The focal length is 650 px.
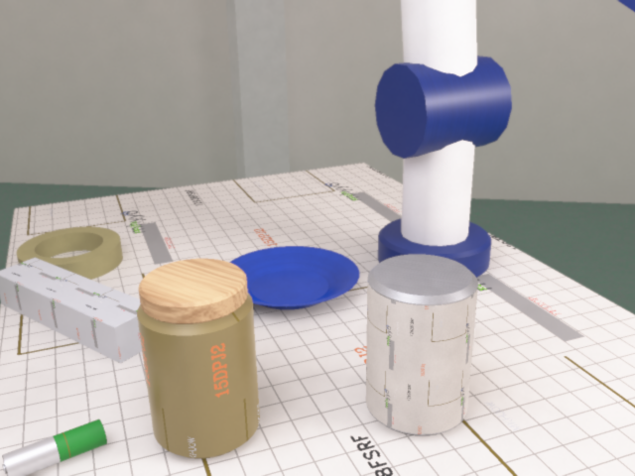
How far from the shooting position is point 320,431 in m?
0.460

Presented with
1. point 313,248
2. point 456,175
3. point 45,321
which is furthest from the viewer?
point 313,248

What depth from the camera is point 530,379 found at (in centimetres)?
51.7

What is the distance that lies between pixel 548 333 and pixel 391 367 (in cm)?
21.0

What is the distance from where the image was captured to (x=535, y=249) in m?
2.809

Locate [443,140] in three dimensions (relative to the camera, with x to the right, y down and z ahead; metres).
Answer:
(0.121, -0.094, 0.627)

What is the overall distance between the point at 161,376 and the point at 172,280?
0.203ft

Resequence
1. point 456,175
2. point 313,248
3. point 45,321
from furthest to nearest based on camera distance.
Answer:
point 313,248 → point 456,175 → point 45,321

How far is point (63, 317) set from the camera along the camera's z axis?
575 millimetres

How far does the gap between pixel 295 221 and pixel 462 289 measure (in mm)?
451

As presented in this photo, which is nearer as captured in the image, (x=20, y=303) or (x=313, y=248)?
(x=20, y=303)

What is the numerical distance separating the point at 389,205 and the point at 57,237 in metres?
0.438

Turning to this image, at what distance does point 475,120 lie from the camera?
2.064ft

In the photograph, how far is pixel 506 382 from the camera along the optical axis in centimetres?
51.4

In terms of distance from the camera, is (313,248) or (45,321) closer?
(45,321)

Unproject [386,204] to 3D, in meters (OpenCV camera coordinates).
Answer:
(0.096, -0.047, 0.908)

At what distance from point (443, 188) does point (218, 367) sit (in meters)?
0.340

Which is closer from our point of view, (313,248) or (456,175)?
(456,175)

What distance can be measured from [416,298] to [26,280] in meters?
0.399

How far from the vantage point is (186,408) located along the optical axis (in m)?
0.412

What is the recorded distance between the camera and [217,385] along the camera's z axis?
16.12 inches

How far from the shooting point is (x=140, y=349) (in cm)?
55.7

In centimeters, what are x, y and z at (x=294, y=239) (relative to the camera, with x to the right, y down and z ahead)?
(-2.9, 0.2, 79.5)
